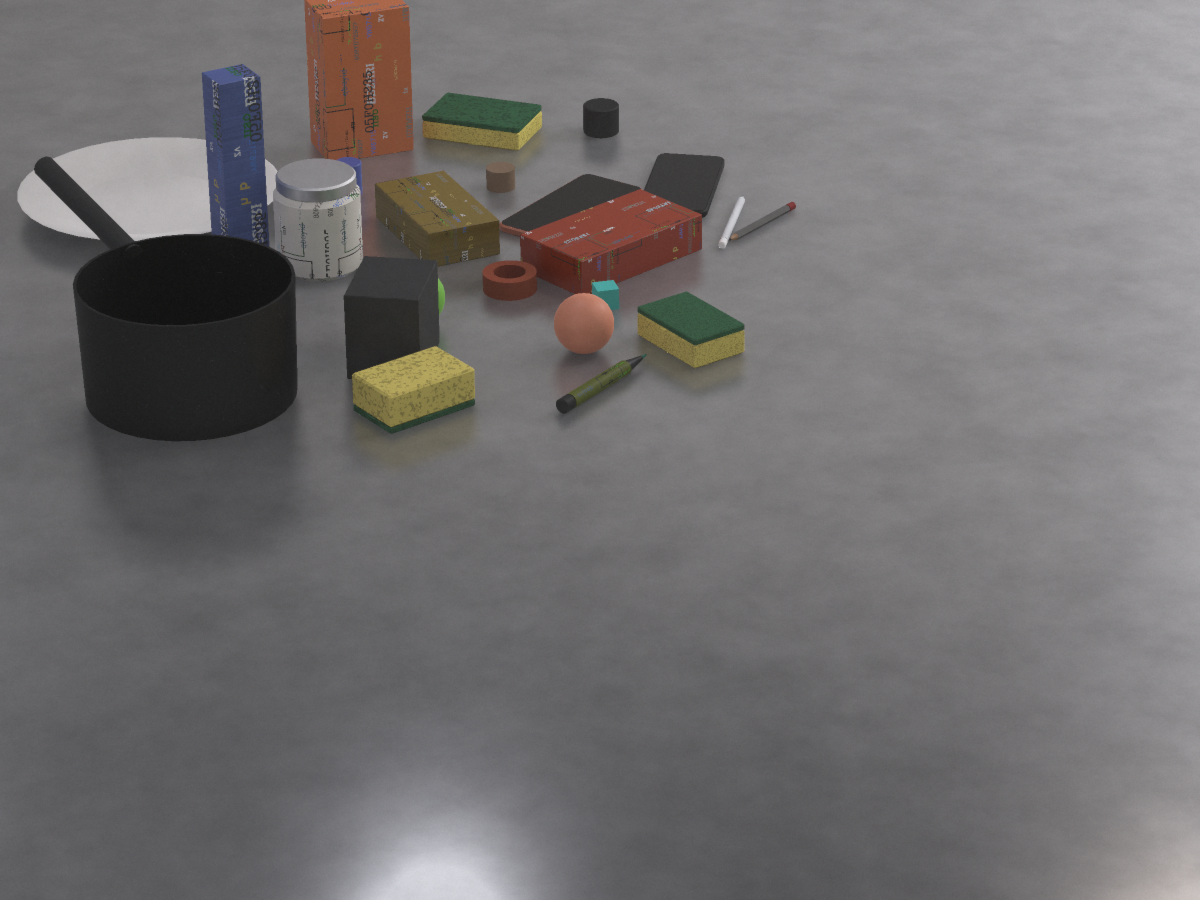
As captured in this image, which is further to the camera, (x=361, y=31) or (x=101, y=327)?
(x=361, y=31)

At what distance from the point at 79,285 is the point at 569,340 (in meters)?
0.454

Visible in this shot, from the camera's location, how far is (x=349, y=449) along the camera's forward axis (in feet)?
10.238

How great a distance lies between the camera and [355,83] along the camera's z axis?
12.043ft

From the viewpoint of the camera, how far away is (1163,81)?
389.5 centimetres

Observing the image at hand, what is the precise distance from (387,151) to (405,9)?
15.8 centimetres

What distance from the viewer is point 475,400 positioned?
3.205 metres

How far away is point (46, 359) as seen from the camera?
328.6cm

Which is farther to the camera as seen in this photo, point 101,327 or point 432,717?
point 101,327

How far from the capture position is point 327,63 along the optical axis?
3.649 m

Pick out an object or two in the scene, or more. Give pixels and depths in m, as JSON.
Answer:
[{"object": "box", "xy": [390, 311], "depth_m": 3.206}, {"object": "cube", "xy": [607, 293], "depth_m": 3.366}]

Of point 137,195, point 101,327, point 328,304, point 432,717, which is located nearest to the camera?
point 432,717

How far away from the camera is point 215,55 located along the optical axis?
3981mm

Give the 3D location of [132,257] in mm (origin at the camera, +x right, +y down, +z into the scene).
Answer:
(-432, -178, 3244)

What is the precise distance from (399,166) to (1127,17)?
930mm

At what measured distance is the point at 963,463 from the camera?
121.67 inches

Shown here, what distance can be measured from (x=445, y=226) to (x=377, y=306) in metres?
0.273

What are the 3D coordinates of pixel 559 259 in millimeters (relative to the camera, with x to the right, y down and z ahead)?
(-39, -185, 3407)
